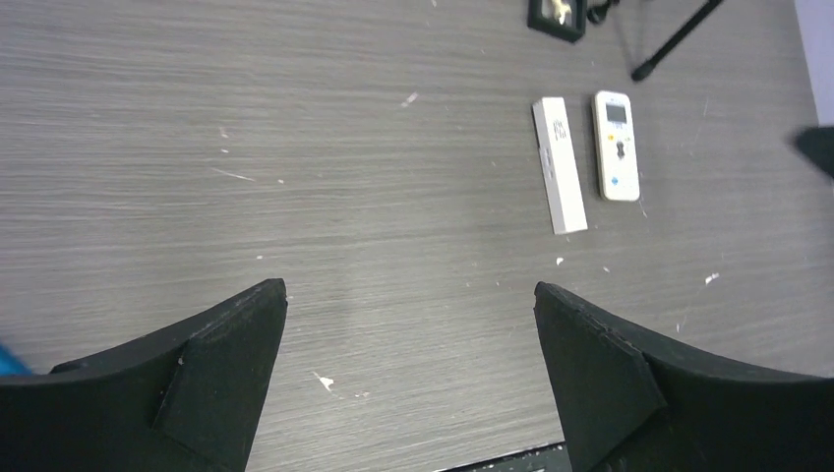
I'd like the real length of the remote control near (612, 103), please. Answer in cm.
13.2 cm.
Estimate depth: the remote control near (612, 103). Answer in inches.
19.9 in.
